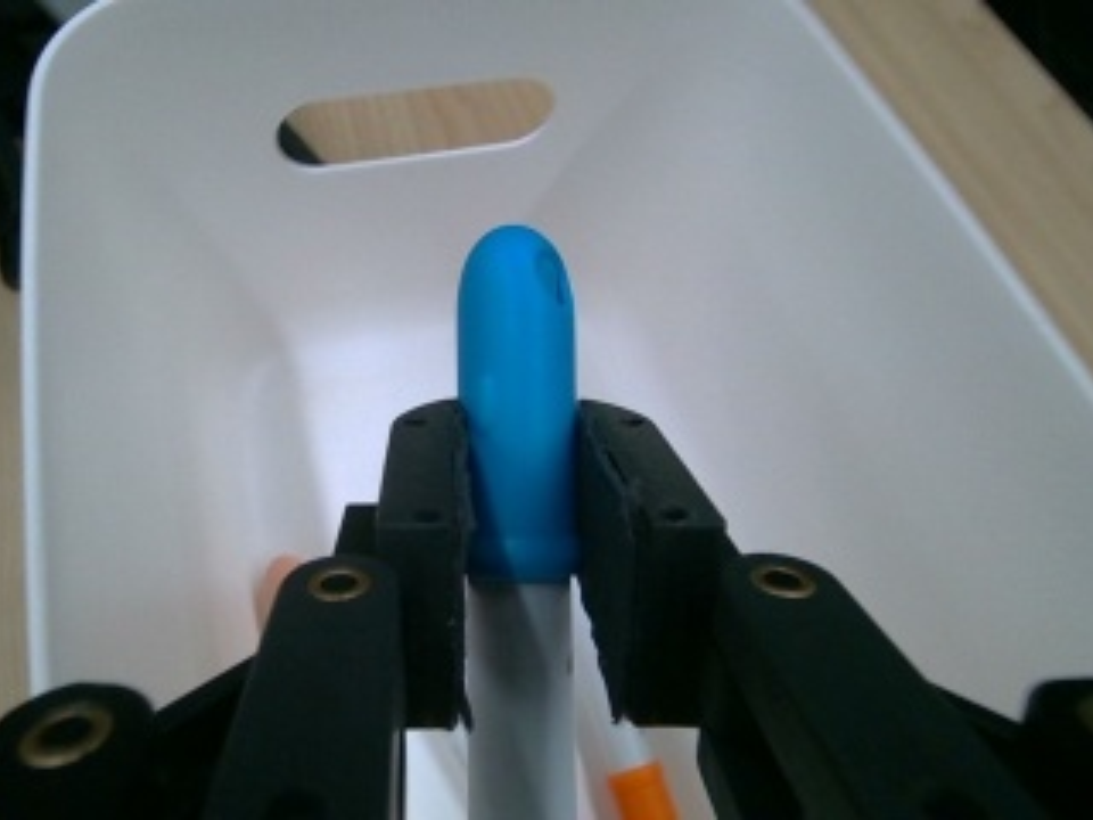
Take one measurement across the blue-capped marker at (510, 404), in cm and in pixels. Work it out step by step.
Physical size ≈ 1.6 cm
Edges: (462, 404), (575, 404)
Apparent size = 575 − 462 = 113 px
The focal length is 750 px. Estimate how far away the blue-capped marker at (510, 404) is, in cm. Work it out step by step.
Distance from the camera = focal length × physical size / apparent size = 750 × 1.6 / 113 = 10.6 cm
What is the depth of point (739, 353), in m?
0.233
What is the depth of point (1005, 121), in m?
0.401
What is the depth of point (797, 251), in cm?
19.9
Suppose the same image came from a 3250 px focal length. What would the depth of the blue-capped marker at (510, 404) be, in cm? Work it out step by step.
Distance from the camera = focal length × physical size / apparent size = 3250 × 1.6 / 113 = 46.0 cm
